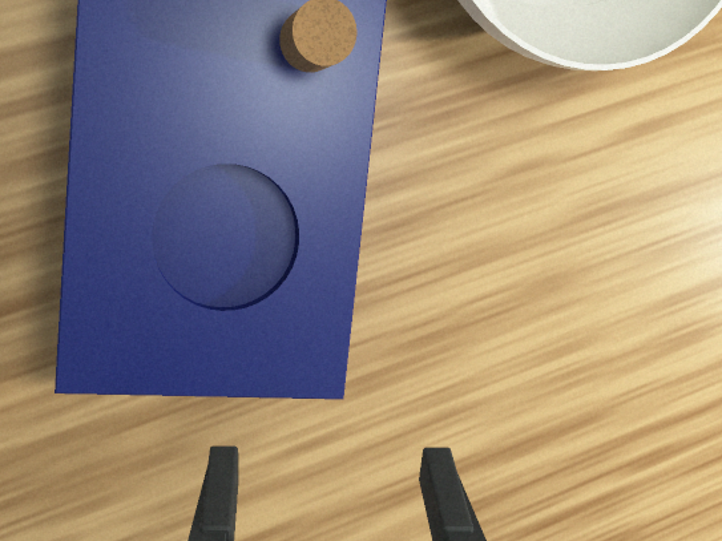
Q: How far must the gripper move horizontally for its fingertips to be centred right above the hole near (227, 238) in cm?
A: 3.6
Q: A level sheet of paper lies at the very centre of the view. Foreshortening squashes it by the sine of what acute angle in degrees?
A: 70
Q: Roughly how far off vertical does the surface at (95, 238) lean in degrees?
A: 90
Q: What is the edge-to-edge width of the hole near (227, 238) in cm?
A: 3.9
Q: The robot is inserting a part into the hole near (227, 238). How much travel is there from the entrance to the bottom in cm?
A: 0.5
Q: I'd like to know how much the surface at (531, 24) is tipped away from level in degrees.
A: 40
